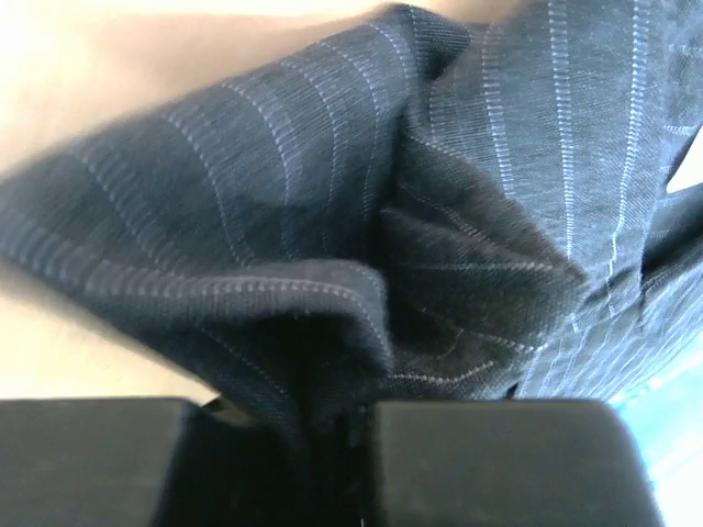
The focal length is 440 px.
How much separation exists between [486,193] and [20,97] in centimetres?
9.2

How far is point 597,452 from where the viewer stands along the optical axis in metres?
0.031

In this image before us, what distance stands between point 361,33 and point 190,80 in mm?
37

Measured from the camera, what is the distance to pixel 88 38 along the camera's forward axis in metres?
0.074

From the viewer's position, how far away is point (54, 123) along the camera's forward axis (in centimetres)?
8.0

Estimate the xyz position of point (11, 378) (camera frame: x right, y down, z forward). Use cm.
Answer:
(-9.3, 3.0, 11.7)

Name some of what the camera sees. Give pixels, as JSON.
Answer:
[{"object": "shirt", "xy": [330, 220]}]

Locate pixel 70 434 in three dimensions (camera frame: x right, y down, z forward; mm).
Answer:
(-21, 13, 33)

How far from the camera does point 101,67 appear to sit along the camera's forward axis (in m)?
0.078

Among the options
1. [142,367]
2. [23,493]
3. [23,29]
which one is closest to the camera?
[23,493]

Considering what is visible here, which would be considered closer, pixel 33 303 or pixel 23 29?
pixel 23 29

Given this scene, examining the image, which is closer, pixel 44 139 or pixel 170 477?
pixel 170 477

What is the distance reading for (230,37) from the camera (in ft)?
0.278

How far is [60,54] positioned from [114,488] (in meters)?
0.073

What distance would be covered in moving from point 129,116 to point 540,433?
89 mm

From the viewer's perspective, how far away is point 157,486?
0.044 metres

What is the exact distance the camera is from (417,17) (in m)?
0.096

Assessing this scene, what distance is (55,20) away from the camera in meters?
0.071
